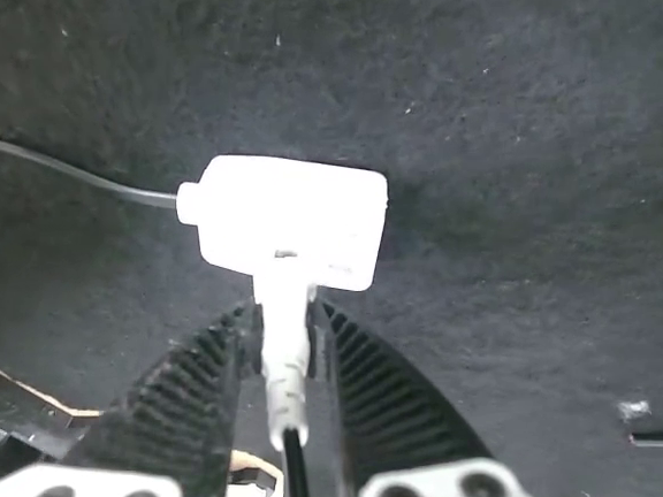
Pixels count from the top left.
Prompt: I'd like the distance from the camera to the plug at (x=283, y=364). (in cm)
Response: The plug at (x=283, y=364) sits about 12.2 centimetres away.

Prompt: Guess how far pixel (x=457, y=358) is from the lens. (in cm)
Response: I'd say 18.6 centimetres.

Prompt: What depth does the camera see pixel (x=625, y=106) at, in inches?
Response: Close to 4.8 inches.

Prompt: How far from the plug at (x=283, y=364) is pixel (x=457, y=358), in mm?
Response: Roughly 85 millimetres.

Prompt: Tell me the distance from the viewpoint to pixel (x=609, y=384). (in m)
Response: About 0.185 metres.

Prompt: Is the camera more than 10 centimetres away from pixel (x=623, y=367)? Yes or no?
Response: yes

